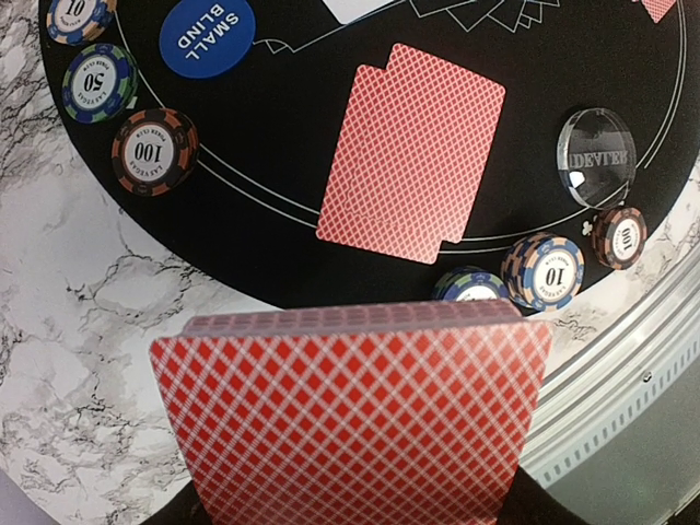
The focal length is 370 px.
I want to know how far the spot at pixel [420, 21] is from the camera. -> That's 154 millimeters.
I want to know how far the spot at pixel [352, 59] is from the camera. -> That's 157 millimeters.
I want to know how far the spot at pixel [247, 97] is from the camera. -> That's 157 millimeters.
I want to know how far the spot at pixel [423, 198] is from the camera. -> That's 179 millimeters.
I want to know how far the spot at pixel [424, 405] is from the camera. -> That's 54 millimeters.
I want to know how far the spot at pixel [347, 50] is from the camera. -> That's 155 millimeters.
